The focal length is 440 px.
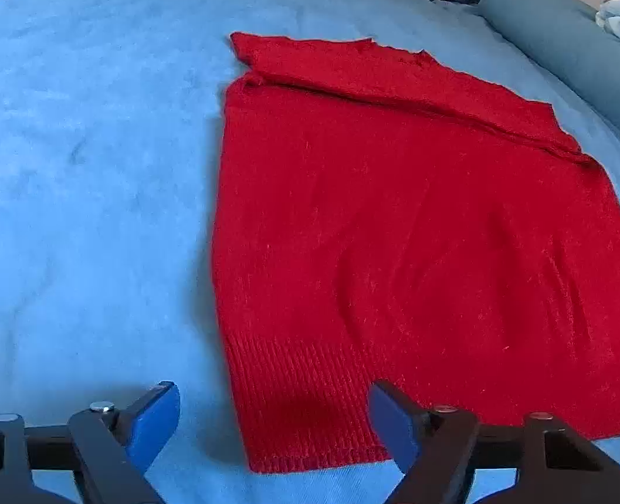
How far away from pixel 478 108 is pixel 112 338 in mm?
469

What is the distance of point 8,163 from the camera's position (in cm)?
23.7

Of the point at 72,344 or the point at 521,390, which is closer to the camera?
the point at 72,344

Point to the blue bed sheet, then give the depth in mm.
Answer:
[17, 176], 230 mm

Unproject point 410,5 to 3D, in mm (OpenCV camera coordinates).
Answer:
(273, -658, 1006)

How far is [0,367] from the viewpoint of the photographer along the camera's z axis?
14.5 cm

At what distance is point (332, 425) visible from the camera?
0.543 ft

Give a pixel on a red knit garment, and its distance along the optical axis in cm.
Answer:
(409, 234), 26.7 cm

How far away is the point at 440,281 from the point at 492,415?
0.275 ft

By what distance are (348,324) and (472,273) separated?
3.89 inches

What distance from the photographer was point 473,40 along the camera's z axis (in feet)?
2.836

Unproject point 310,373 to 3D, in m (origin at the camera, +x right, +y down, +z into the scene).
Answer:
(0.000, 0.051, 0.180)

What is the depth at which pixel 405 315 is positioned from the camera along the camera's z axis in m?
0.219

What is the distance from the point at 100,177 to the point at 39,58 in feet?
0.846

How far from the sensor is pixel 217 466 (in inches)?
5.67

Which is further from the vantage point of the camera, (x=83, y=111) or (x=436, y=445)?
(x=83, y=111)

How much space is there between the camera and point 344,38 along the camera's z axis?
600 millimetres

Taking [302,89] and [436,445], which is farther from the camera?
[302,89]

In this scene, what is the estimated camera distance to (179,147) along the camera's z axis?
0.941 feet
